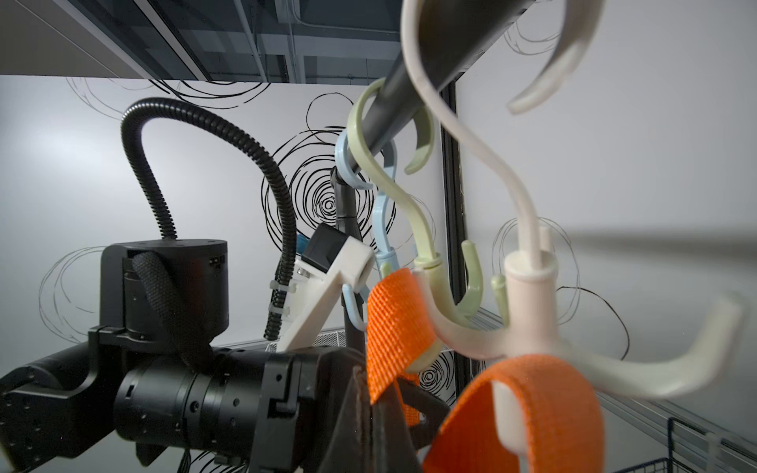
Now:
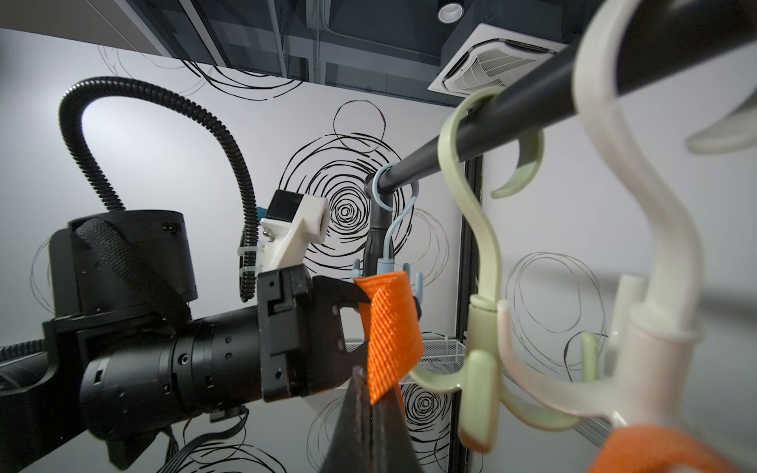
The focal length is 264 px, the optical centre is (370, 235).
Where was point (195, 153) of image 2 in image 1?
[176, 168]
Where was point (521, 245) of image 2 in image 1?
[501, 213]
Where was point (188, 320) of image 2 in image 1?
moved
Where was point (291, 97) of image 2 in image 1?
[261, 100]
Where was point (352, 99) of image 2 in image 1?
[322, 93]
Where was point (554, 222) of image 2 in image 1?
[527, 187]
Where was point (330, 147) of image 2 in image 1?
[306, 144]
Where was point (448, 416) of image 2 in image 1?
[452, 385]
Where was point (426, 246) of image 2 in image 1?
[412, 227]
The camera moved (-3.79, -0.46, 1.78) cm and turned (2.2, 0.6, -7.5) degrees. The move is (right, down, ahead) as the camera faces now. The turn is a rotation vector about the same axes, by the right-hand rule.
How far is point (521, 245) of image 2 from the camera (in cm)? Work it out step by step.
In image 1: (501, 213)
Lens distortion: small
Corrected for the turn = (501, 213) rotated by (-2.2, -0.6, 7.5) degrees = (498, 240)
Disparity in x = 498 - 521 = -23 px
Pixels from centre = 498 - 370 = 128 px
Depth = (focal length * move right - pixels from centre * move ahead) / disparity = (264 * (-3.79) - 128 * 1.78) / (-23) = (-1000.56 - 227.84) / (-23) = -1228.4 / (-23) = 53.4 cm
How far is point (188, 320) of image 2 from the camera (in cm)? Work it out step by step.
In image 1: it moved, so can't triangulate
Depth by eye ~ 17.0 cm
